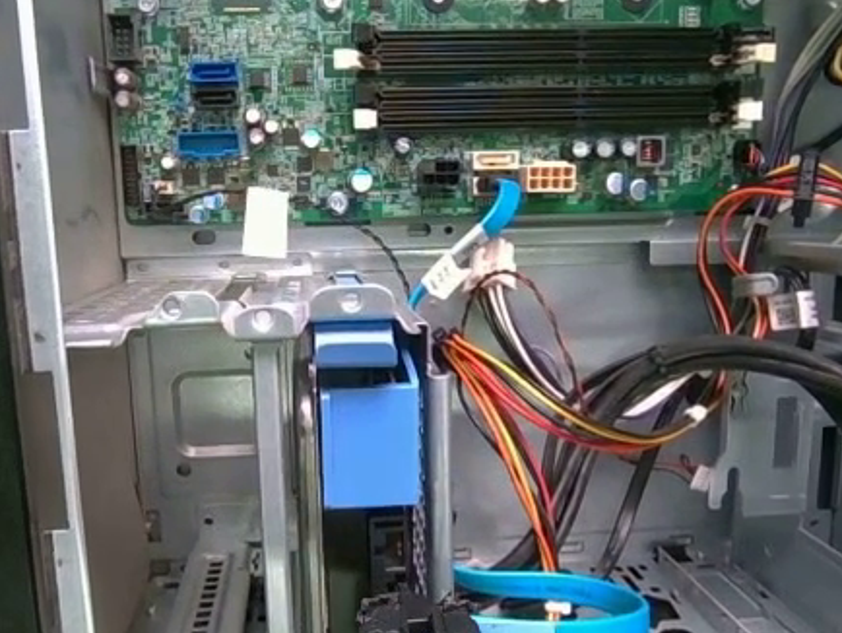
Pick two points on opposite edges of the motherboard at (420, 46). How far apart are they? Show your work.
True span ≈ 24.2 cm
Endpoints: (107, 46), (773, 46)
Span in pixels = 773 - 107 = 666 px
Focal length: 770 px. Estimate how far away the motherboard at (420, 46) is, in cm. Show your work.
Depth = focal length · true span / span in pixels = 770 · 24.2 / 666 = 28.0 cm
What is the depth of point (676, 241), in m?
0.311
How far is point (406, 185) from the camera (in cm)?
29.5
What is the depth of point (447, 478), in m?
0.177
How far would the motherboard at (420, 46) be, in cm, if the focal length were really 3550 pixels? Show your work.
Depth = focal length · true span / span in pixels = 3550 · 24.2 / 666 = 129.0 cm
